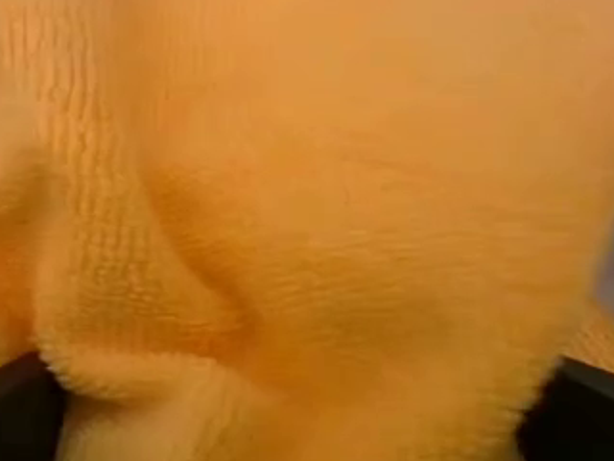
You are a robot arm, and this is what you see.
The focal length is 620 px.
Query: Let me know the depth of the spot at x=56, y=246.
Result: 3.4 inches.
Query: Using depth, how far is the spot at x=56, y=246 from the spot at x=146, y=373?
Result: 0.9 inches.
Query: What's the distance to the spot at x=267, y=285 from the camera position?
Result: 3.6 inches.
Query: What's the depth to the spot at x=355, y=348?
Result: 3.6 inches.
Query: Estimate the camera's range to the spot at x=12, y=4.
Result: 3.6 inches.
Query: Say the depth of the spot at x=146, y=373.
Result: 3.4 inches.
